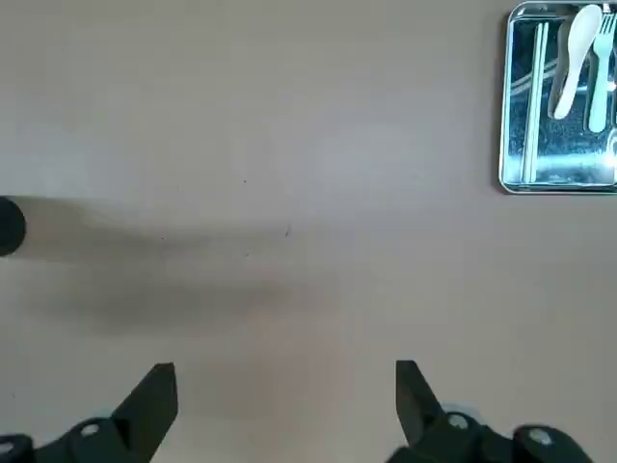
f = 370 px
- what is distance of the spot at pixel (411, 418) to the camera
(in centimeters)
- 11.9 centimeters
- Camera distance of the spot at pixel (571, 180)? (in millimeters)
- 542 millimeters
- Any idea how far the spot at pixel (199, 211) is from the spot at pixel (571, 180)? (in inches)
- 21.7 inches
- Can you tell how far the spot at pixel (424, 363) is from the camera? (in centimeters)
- 57.6 centimeters
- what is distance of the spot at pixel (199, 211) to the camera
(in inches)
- 22.1 inches
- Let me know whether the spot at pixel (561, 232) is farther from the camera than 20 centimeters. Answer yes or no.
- yes
